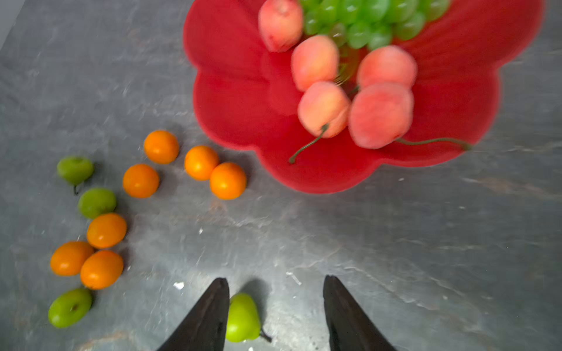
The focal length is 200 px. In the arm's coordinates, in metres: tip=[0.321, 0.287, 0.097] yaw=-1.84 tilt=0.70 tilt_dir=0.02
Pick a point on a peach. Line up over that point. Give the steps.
Peach: pixel (279, 15)
Going straight down, the gripper lands at: (298, 255)
Offset right in the image ≈ -0.008 m
Offset up in the image ≈ 0.193 m
Image right, in the arm's axes = (cos(yaw), sin(yaw)) = (cos(-1.84), sin(-1.84)) = (-0.266, -0.964)
Image up, in the arm's axes = (-sin(yaw), cos(yaw)) = (0.964, -0.266)
Move = offset right × image right + offset up × image up = -0.008 × (-0.266, -0.964) + 0.193 × (0.964, -0.266) = (0.188, -0.044) m
Target = tip + move = (0.321, 0.287) + (0.188, -0.044) = (0.509, 0.243) m
Length of the move = √(0.188² + (-0.044)²) = 0.193 m
Lined up to begin with (within 0.02 m)? 0.193 ≥ 0.02, so no
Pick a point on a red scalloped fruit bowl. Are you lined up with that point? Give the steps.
Red scalloped fruit bowl: pixel (246, 95)
Going straight down, the gripper lands at: (298, 255)
Offset right in the image ≈ -0.045 m
Offset up in the image ≈ 0.139 m
Image right, in the arm's axes = (cos(yaw), sin(yaw)) = (cos(-1.84), sin(-1.84)) = (-0.266, -0.964)
Image up, in the arm's axes = (-sin(yaw), cos(yaw)) = (0.964, -0.266)
Move = offset right × image right + offset up × image up = -0.045 × (-0.266, -0.964) + 0.139 × (0.964, -0.266) = (0.146, 0.006) m
Target = tip + move = (0.321, 0.287) + (0.146, 0.006) = (0.467, 0.293) m
Length of the move = √(0.146² + 0.006²) = 0.146 m
Lined up (within 0.02 m)? 0.146 ≥ 0.02, so no
